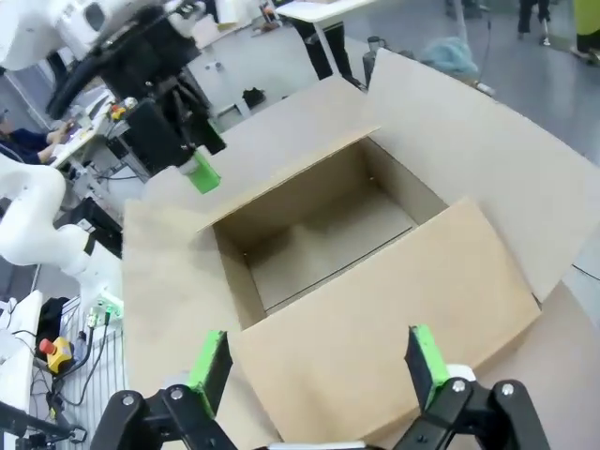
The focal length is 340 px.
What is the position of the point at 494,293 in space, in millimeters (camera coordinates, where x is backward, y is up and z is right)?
(-242, -49, 158)

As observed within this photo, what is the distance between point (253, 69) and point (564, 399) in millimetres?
3406

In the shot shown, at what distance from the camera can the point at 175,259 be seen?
36.3cm

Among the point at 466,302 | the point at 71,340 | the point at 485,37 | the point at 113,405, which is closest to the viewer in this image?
the point at 113,405

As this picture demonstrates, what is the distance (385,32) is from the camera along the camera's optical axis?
9.473ft

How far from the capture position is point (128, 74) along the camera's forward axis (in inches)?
9.41

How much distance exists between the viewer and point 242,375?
29.2 cm

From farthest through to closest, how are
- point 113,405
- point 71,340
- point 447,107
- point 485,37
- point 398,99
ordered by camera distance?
point 485,37
point 71,340
point 398,99
point 447,107
point 113,405

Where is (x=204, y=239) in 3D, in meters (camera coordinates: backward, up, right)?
(-0.424, -0.007, -0.123)

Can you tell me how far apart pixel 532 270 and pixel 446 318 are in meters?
0.088

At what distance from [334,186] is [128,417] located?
0.467m

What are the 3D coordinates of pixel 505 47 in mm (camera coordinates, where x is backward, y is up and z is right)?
(-2099, 1520, 1674)

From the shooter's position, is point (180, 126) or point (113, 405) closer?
point (113, 405)

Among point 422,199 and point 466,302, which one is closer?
point 466,302

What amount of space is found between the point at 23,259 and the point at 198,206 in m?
0.388

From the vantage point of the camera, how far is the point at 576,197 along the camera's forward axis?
0.643 ft

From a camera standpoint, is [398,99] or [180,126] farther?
[398,99]

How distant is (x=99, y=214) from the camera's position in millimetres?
1787

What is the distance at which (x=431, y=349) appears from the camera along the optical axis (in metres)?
0.114

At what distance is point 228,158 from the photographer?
74.5 centimetres

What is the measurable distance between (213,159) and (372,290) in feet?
2.016

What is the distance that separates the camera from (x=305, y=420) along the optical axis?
0.242 metres

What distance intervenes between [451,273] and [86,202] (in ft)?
6.876
